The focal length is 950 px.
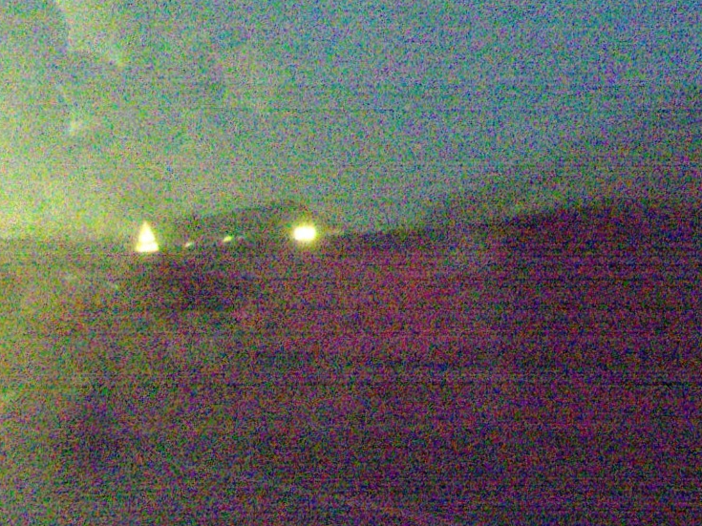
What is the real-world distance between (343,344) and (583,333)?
3.46m

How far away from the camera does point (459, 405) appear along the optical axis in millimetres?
7824

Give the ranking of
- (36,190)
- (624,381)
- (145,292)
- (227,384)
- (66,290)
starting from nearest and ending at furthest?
(624,381) < (227,384) < (145,292) < (66,290) < (36,190)

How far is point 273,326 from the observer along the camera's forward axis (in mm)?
11917

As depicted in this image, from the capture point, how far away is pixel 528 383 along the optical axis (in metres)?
8.17

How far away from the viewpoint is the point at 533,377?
8.47 meters

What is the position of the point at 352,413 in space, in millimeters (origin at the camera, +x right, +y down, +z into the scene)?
(48, 1504, 9912)

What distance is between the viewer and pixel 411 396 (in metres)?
8.29

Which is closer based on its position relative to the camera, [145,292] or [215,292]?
[215,292]

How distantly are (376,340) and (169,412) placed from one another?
129 inches

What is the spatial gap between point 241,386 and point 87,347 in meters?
6.47

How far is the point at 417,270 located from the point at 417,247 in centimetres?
23

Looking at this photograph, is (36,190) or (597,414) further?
(36,190)

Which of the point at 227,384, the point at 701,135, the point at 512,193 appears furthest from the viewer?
the point at 227,384

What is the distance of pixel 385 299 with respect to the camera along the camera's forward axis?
33.5 feet

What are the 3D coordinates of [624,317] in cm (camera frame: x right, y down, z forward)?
(229, 45, 774)

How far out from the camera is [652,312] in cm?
752

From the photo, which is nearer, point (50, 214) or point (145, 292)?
point (145, 292)

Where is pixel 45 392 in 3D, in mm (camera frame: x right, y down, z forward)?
(-4453, 1896, 15370)

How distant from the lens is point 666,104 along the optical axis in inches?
379

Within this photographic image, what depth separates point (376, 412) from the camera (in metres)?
10.3

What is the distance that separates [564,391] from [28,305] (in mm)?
13368

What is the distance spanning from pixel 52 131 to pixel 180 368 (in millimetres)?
8398
